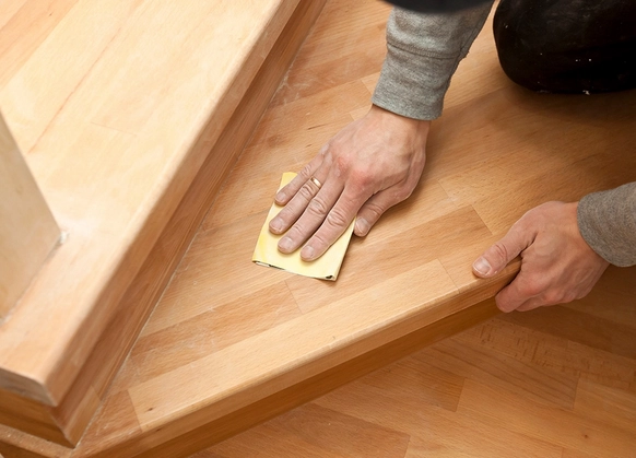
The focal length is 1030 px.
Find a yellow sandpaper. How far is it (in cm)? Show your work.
Location: (294, 258)
Edges: (260, 233), (339, 266)
Span in the image = √((339 - 260)² + (266 - 233)²) = 86 px
Actual span ≈ 8.2 cm
Depth = focal length · actual span / span in the image = 1030 · 8.2 / 86 = 98.2 cm
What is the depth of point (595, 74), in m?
1.120
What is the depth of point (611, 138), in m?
1.112
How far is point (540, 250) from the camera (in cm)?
99.0
